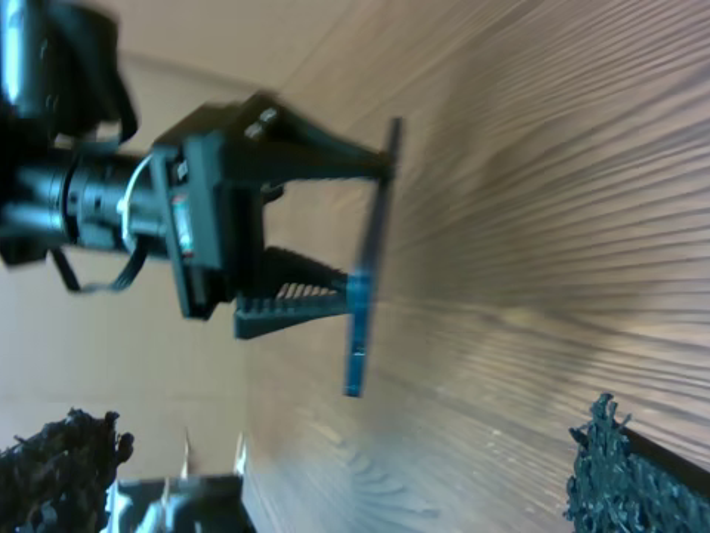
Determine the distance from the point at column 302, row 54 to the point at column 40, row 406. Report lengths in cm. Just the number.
76.2
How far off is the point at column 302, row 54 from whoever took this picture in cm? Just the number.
78.2
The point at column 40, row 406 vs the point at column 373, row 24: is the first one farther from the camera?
yes
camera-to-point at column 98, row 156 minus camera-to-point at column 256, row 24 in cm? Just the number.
-46.9
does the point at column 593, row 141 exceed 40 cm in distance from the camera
no
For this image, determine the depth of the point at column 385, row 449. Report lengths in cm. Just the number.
44.2
